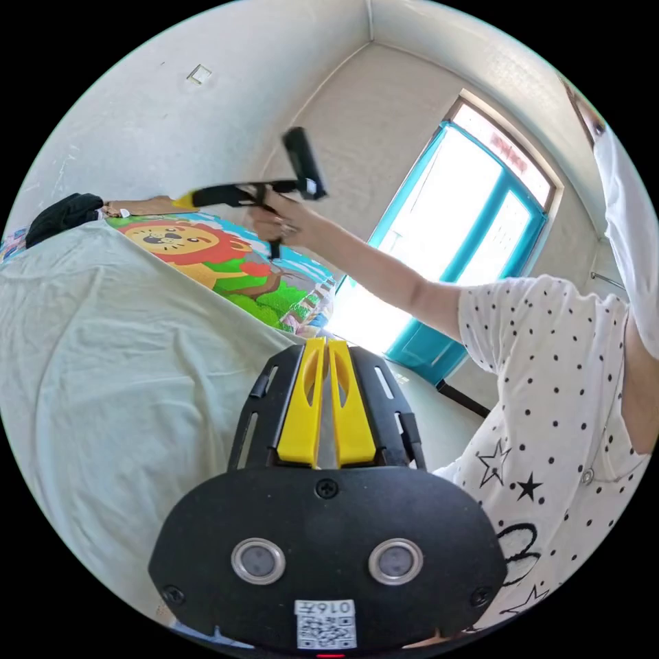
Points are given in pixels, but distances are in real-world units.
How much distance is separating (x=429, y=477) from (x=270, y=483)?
0.048 metres

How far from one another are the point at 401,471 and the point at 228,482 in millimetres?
53

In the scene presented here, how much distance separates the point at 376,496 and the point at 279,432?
0.137 ft

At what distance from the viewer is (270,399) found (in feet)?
0.261

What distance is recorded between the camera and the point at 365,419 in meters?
0.073

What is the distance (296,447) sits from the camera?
6.3cm

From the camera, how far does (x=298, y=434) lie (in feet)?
0.221

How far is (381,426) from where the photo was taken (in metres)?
0.069

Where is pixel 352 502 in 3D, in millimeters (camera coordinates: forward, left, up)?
(41, -6, -45)

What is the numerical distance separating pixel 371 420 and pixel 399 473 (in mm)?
26

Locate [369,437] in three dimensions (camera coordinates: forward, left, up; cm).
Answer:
(6.6, -1.4, -3.8)

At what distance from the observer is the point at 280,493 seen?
0.141 feet

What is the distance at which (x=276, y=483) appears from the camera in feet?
0.150

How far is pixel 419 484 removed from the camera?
44 millimetres

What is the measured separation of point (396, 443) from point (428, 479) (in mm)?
19

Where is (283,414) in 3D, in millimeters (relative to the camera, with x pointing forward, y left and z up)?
(74, 19, -32)

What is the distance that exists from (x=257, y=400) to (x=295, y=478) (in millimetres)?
41

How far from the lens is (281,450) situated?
6.1cm
